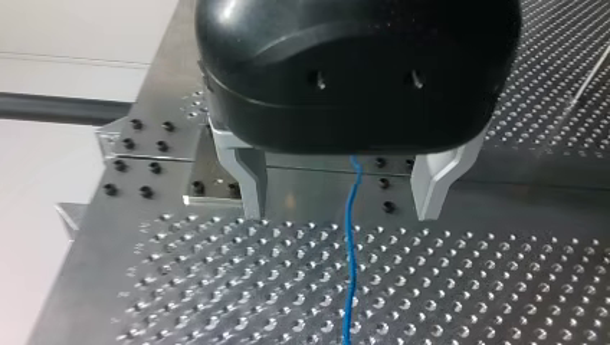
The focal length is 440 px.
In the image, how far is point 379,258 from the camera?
35.5 cm

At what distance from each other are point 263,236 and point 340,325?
95 millimetres

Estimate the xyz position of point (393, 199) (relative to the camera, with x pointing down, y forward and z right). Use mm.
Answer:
(12, 406, 78)

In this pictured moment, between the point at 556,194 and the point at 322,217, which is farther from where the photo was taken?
the point at 556,194

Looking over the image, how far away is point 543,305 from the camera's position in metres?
0.342

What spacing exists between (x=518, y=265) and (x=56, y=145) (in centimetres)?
45.2

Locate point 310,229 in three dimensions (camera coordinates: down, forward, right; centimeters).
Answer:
(3.7, 36.8, 0.0)

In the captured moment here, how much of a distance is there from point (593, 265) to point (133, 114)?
0.451 meters

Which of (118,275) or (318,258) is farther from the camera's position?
(318,258)

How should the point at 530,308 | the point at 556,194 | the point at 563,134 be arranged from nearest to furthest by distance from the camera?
the point at 530,308 → the point at 556,194 → the point at 563,134

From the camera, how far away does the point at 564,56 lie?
0.652 metres

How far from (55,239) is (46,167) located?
0.321ft

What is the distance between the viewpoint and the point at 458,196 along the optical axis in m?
0.418

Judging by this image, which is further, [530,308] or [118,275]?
[530,308]

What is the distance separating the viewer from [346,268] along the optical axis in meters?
0.345

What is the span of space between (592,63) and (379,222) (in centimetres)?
49.2

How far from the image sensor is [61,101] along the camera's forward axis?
0.491 metres

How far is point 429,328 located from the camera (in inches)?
12.48

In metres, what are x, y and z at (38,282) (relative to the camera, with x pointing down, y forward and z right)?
(0.072, 0.325, -0.202)

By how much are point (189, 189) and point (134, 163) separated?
6.3cm

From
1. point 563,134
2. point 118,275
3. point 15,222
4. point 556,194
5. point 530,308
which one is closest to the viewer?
point 118,275

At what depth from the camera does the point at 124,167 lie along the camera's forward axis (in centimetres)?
39.2

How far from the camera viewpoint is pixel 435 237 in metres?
0.378
